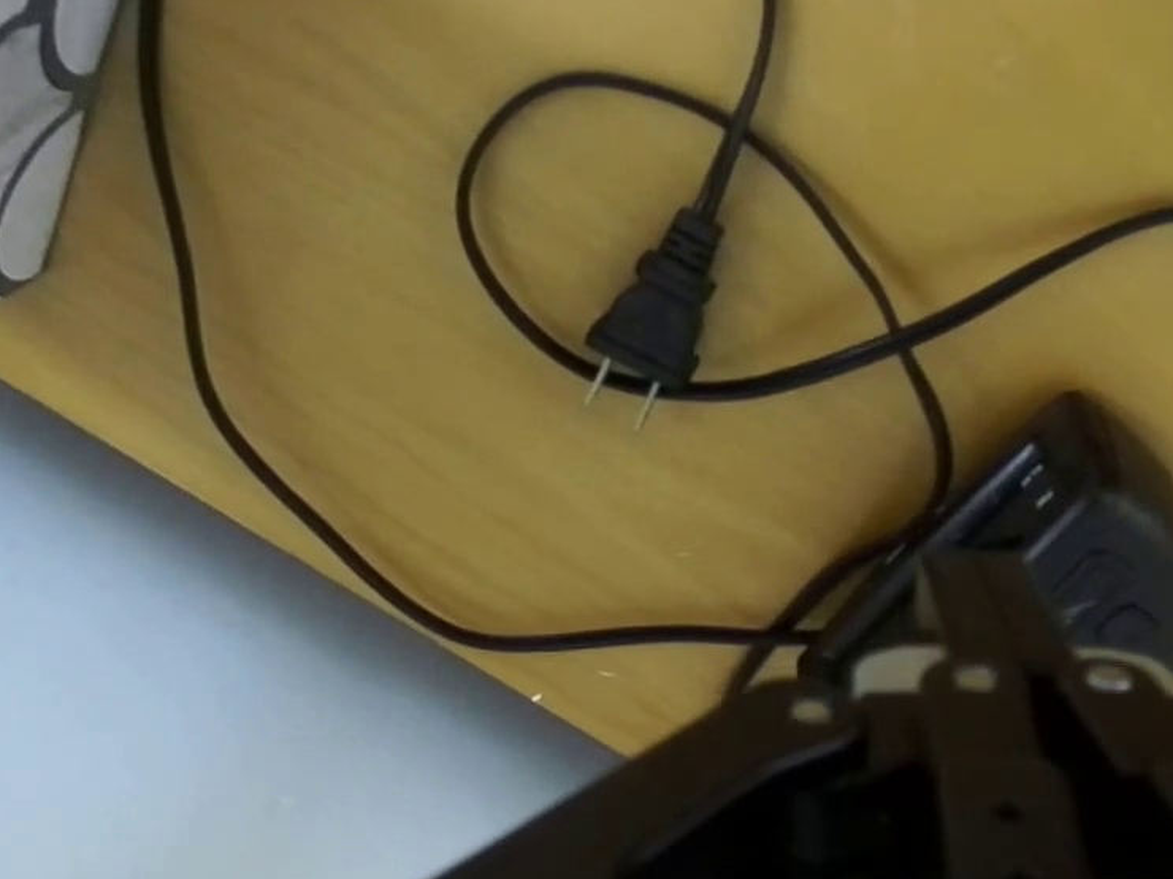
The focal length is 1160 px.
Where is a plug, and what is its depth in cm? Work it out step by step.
Pixel: (644, 334)
Opposite edges: (621, 292), (696, 345)
Apparent size = sqrt((696 - 621)**2 + (345 - 292)**2) = 92 px
Real size ~ 2.0 cm
Distance = focal length * real size / apparent size = 1160 * 2.0 / 92 = 25.2 cm
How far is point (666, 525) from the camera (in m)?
0.299
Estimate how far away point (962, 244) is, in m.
0.256
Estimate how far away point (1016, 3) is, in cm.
23.1
